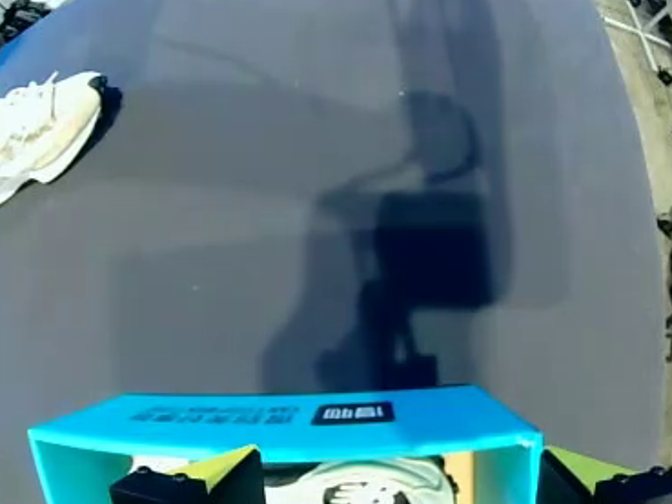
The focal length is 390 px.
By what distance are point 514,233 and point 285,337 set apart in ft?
0.761

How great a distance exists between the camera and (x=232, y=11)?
0.404 meters

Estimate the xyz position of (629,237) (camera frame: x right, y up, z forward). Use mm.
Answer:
(304, 27, 321)

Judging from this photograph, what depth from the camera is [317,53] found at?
0.380 metres

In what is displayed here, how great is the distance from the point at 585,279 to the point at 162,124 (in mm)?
473

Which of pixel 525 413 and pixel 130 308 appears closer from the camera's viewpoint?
pixel 525 413

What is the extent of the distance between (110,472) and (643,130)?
1750 mm

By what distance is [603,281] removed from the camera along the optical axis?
0.317 m

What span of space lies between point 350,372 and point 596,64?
1.504ft

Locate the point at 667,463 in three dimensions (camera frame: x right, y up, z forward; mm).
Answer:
(1219, -761, 869)

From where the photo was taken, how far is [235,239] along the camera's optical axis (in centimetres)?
35.6

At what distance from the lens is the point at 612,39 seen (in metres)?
1.154

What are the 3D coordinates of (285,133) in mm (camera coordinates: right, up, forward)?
(-53, 117, 368)

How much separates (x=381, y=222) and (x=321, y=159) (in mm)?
85

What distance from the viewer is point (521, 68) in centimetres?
35.9

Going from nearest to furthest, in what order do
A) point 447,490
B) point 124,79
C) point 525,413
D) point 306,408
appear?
1. point 447,490
2. point 306,408
3. point 525,413
4. point 124,79

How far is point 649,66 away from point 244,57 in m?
1.727

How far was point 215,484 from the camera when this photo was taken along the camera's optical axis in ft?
0.253

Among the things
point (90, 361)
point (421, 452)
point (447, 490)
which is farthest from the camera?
point (90, 361)

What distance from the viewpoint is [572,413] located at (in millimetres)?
299

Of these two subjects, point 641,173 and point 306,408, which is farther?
point 641,173

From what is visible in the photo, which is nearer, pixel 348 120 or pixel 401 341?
pixel 401 341

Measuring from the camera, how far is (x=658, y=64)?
3.703ft
